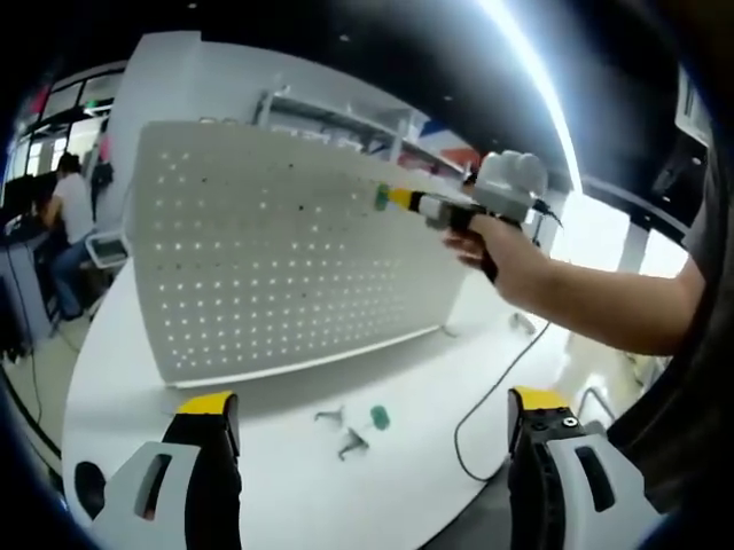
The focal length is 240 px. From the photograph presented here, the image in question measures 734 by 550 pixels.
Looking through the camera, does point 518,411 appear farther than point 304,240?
No

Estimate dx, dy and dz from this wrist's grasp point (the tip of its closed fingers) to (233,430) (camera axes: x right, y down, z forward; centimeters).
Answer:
(-5.3, 1.0, -5.1)

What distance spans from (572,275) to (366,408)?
0.35 meters

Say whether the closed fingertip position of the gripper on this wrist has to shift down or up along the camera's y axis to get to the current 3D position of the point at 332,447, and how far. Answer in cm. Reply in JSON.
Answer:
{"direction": "down", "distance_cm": 18.3}

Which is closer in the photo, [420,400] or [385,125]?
[420,400]

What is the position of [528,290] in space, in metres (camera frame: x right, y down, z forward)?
(0.152, 0.010, 0.199)

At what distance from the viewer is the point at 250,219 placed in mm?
261

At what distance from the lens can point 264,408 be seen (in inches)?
12.14

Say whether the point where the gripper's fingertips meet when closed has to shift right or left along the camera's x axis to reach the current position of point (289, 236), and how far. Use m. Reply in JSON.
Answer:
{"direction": "left", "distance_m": 0.103}

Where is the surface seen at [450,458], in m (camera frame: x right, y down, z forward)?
(0.123, 0.275, 0.286)

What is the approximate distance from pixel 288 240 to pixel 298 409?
0.25m

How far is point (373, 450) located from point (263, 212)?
1.161 ft

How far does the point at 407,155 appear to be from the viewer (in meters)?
3.19

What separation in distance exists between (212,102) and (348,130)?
1679 mm

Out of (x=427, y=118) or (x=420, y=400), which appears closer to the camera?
(x=420, y=400)

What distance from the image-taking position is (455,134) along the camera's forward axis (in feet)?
11.87

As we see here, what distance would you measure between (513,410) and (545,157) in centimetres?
497.7

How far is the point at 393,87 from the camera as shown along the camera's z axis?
2554 millimetres

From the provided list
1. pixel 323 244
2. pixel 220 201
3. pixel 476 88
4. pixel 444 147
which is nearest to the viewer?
pixel 220 201

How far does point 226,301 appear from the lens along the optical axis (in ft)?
0.93

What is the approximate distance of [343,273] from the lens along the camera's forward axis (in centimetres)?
38.6

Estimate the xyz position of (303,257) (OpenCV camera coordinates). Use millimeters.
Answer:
(-93, -32, 329)

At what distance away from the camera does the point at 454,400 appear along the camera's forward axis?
1.366ft

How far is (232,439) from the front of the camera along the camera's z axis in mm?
67

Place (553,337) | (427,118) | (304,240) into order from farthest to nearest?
1. (427,118)
2. (553,337)
3. (304,240)

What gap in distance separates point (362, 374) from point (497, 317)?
0.67m

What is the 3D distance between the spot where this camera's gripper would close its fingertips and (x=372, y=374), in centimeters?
35.2
